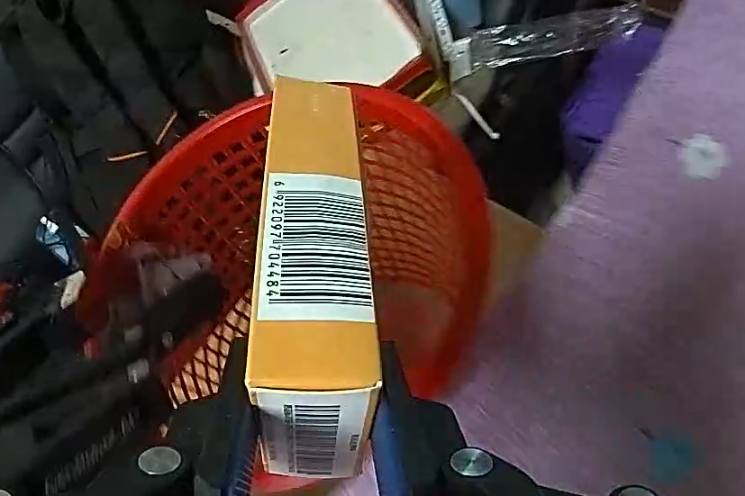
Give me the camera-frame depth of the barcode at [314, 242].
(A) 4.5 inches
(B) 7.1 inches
A
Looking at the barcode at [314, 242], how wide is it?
0.8 inches
